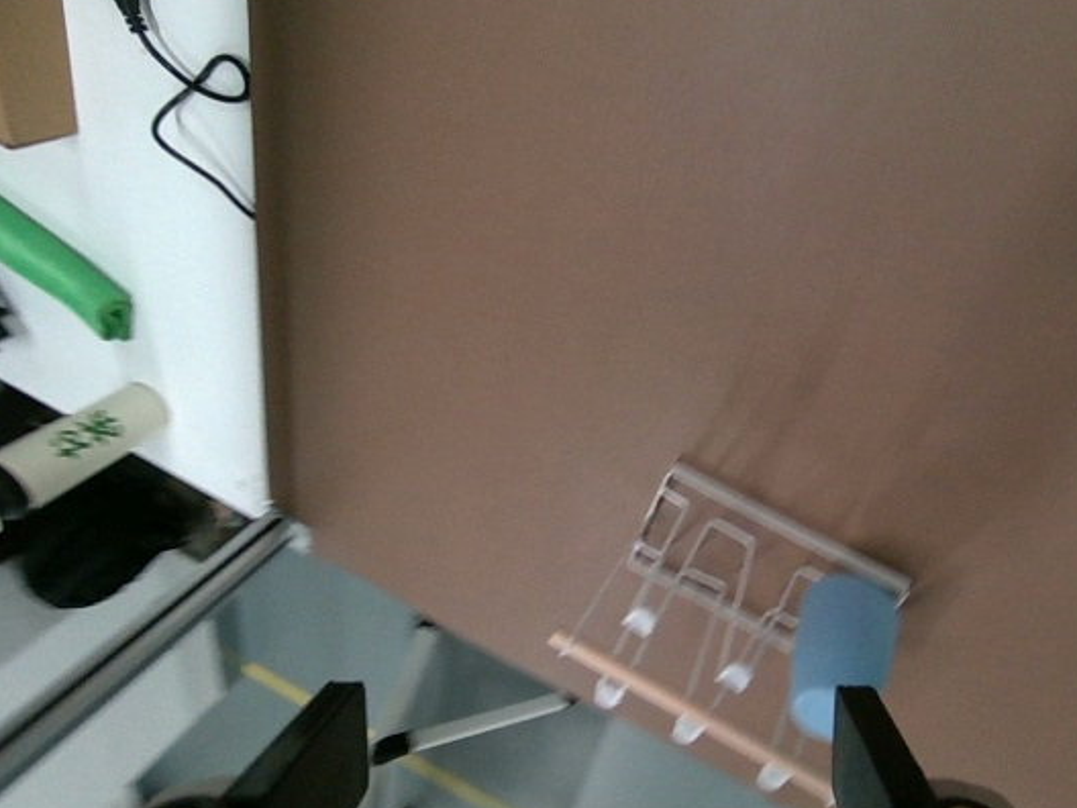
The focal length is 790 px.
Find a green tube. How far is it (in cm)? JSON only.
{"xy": [68, 280], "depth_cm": 84.6}
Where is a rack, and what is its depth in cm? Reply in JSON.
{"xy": [714, 576], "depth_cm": 74.8}
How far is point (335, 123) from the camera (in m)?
0.652
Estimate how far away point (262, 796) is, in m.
0.113
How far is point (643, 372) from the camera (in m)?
0.662
